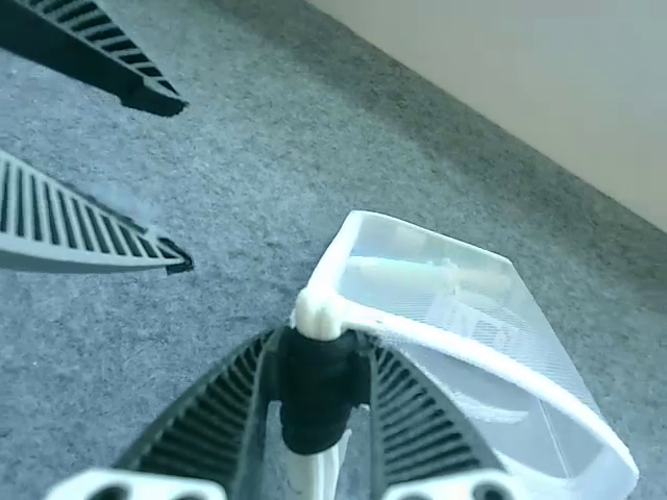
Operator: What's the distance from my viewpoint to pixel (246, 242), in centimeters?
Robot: Roughly 31.5 cm from the viewpoint.
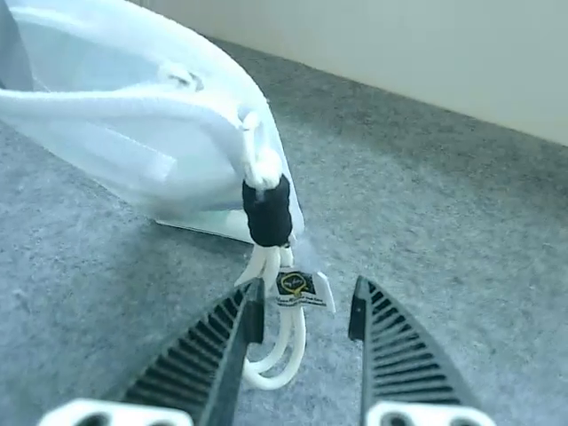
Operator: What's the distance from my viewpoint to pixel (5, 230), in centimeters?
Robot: Roughly 31.3 cm from the viewpoint.
